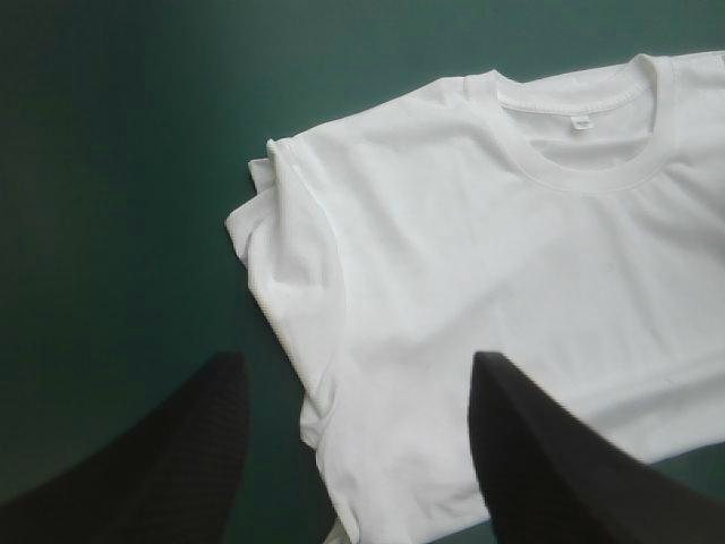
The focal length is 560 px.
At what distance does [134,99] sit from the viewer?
18.18 inches

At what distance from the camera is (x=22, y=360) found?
0.39 m

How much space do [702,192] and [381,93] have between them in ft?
0.91

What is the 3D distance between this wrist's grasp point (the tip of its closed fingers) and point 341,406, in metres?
0.28

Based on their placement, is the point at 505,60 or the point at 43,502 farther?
the point at 505,60

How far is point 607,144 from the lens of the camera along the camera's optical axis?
1.555 ft

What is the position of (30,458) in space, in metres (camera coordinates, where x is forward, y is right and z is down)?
(0.372, -0.215, 0.141)

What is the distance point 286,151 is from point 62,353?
22.0 cm

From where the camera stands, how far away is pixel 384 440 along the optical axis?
15.17 inches

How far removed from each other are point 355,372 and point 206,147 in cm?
21.4

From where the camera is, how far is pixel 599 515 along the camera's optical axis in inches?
2.50

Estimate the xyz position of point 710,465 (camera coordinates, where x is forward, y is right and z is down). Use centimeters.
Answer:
(39.8, 24.9, 15.6)

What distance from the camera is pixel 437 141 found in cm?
46.9

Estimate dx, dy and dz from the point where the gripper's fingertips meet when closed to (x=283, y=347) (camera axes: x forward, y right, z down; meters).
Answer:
(0.279, -0.054, 0.042)

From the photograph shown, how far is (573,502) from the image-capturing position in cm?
6.9

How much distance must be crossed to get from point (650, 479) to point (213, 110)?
0.44m

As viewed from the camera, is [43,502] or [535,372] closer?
[43,502]

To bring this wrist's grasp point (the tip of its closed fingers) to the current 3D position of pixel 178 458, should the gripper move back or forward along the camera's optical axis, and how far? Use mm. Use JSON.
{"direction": "back", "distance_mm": 41}

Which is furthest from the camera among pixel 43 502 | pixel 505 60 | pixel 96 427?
pixel 505 60

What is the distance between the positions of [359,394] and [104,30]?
0.37 metres

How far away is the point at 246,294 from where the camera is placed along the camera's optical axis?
0.42 m

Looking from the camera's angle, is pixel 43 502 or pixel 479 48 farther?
pixel 479 48

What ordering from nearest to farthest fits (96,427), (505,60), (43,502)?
(43,502) < (96,427) < (505,60)

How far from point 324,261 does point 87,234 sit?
0.18 metres

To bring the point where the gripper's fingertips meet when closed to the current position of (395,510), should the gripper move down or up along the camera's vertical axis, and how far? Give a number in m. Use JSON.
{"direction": "down", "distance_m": 0.143}

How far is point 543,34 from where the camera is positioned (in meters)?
0.51

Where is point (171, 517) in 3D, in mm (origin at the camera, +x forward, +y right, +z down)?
(76, -25, 37)
